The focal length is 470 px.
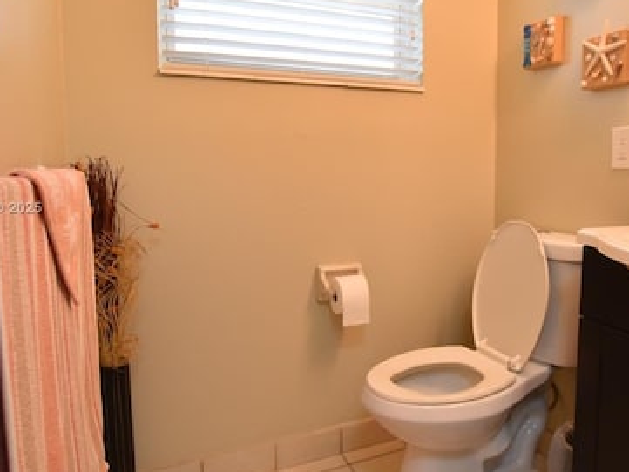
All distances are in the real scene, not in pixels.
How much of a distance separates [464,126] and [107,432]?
163 centimetres

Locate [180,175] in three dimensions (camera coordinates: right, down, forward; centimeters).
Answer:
(-43, -21, 162)

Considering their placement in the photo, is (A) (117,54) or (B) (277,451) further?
(B) (277,451)

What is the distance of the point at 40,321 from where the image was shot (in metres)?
0.65

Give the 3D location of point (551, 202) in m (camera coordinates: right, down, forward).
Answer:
(0.87, -0.12, 1.63)

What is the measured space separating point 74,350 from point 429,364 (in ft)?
3.65

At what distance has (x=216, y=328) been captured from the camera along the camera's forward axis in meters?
1.71

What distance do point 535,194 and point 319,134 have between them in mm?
848

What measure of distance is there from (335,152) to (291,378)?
854 millimetres

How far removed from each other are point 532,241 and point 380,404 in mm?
695

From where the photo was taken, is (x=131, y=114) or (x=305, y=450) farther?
(x=305, y=450)

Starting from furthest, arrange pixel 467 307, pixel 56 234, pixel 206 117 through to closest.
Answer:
pixel 467 307 > pixel 206 117 > pixel 56 234

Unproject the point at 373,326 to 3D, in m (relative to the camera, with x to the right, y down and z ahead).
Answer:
(0.24, 0.35, 1.86)

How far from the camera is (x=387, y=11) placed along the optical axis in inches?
68.1

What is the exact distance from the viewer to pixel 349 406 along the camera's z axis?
188cm

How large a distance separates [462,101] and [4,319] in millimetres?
1706

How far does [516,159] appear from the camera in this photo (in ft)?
5.87

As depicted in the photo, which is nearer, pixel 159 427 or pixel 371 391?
pixel 371 391

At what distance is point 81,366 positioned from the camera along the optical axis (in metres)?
0.87

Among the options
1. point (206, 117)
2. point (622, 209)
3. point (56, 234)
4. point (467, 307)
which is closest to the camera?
point (56, 234)

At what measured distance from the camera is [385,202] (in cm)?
181

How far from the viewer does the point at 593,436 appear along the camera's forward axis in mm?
1127

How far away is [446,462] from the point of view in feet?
4.76
